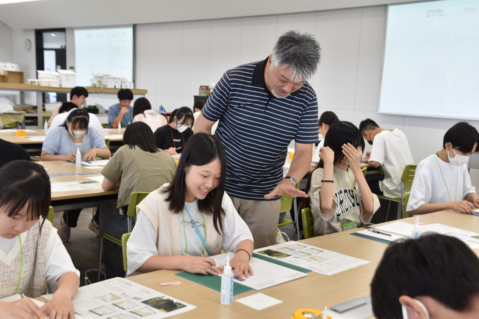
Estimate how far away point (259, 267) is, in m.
1.56
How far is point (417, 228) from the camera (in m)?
2.02
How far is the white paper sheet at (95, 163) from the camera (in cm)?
391.0
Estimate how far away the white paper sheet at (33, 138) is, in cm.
488.7
